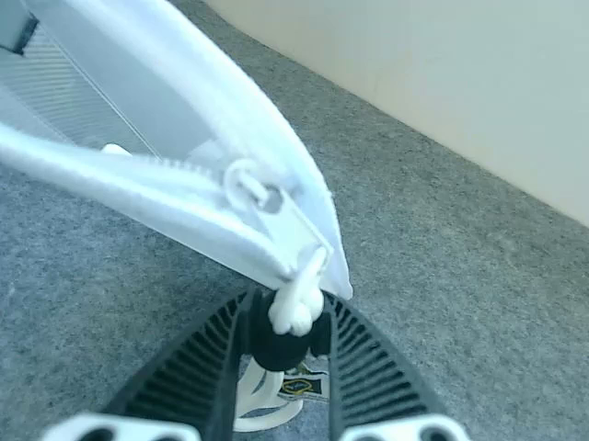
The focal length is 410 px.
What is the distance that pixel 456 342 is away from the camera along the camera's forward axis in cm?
26.0

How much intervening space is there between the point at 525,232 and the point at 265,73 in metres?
0.32

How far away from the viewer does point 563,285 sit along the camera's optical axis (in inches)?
12.32

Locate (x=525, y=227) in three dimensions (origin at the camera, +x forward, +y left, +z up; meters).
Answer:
(0.354, -0.187, -0.005)

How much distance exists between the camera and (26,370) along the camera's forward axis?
7.99 inches

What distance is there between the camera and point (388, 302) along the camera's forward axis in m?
0.27

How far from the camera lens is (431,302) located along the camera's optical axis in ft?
0.91

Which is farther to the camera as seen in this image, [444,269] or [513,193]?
[513,193]

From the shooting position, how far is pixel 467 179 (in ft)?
1.28

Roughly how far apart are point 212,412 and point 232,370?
13 mm

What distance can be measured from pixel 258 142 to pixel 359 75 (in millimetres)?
377

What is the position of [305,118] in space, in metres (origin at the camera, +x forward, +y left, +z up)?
(0.414, 0.001, 0.102)

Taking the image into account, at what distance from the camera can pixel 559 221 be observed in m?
0.37

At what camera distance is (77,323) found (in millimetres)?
224

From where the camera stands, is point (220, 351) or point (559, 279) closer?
point (220, 351)

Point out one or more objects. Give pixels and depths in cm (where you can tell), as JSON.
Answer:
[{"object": "pull cord", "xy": [308, 271]}, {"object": "slider", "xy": [276, 211], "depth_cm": 11.8}]

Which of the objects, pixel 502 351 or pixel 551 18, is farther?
pixel 551 18

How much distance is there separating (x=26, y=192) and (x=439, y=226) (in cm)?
30.2
